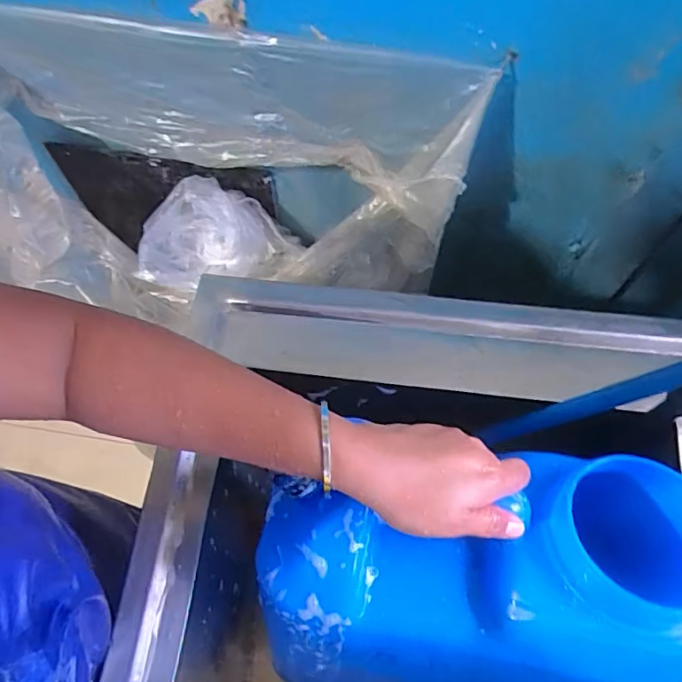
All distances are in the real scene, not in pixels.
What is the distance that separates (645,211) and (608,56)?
0.671 feet

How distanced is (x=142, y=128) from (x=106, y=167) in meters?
0.111

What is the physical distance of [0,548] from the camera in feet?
0.882

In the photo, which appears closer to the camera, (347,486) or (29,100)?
(347,486)

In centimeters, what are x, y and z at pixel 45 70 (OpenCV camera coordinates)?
(-33.3, -30.2, 62.7)

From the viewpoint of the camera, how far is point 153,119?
25.84 inches

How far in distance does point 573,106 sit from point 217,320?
42.9cm

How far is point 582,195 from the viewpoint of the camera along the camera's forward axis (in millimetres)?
658

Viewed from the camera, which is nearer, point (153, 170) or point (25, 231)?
point (25, 231)

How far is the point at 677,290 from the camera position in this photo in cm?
68.5

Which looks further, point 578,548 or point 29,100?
point 29,100

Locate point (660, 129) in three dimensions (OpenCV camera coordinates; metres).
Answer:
(0.324, -0.212, 0.561)

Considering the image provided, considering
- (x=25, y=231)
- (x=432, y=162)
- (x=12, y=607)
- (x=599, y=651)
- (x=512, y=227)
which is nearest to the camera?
(x=12, y=607)

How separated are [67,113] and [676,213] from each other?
0.733 meters

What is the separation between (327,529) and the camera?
0.346m

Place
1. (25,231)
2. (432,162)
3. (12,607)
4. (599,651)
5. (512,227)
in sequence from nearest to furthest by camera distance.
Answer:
(12,607) → (599,651) → (432,162) → (25,231) → (512,227)

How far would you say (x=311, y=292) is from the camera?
566 mm

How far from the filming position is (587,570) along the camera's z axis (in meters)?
0.344

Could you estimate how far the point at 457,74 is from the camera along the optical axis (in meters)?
0.516

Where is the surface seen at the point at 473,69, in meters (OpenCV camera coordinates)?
(0.122, -0.248, 0.515)

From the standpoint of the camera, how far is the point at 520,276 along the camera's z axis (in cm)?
77.1

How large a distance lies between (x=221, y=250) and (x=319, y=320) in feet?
0.762

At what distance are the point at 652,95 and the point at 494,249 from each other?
0.873 feet
